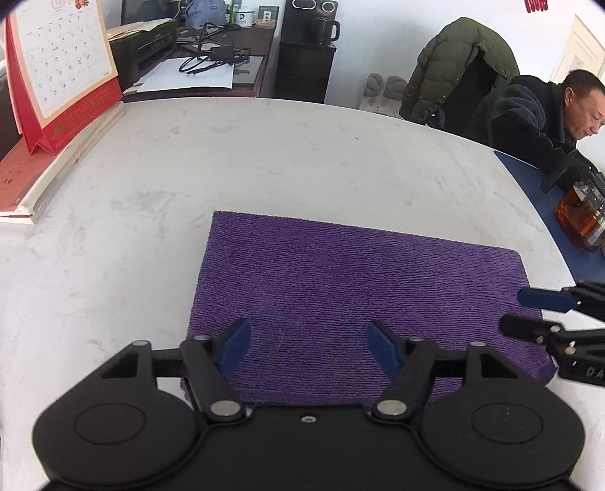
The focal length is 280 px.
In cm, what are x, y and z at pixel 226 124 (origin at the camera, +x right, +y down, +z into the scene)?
(-11.5, -18.6, 34.9)

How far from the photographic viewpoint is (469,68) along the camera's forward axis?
897mm

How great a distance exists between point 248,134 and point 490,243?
1.109 ft

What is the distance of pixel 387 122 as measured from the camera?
1.414 ft

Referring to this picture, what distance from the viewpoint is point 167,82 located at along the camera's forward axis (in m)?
0.47

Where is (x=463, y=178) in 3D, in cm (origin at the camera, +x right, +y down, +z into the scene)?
(23.4, -12.2, 36.8)

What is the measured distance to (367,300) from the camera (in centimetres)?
21.3

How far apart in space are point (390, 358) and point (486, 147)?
58.2 centimetres

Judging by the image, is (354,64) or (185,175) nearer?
(185,175)

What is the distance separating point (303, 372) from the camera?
174 mm

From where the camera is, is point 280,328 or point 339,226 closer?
point 280,328

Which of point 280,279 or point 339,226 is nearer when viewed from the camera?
point 280,279

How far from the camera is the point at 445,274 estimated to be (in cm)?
24.2

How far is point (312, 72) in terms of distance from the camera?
133.0 cm

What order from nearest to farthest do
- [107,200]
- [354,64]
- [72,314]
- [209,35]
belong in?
[72,314] → [107,200] → [209,35] → [354,64]

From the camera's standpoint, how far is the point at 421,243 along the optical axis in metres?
0.26

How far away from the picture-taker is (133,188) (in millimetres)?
255

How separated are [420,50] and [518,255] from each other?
1.84m

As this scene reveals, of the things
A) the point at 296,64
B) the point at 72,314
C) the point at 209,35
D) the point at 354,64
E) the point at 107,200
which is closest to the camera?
the point at 72,314

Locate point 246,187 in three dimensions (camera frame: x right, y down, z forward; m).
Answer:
(-0.063, -0.072, 0.276)

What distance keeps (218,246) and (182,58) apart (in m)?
0.75

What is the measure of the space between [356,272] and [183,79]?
1.882 ft

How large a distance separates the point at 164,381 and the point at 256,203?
7.05 inches
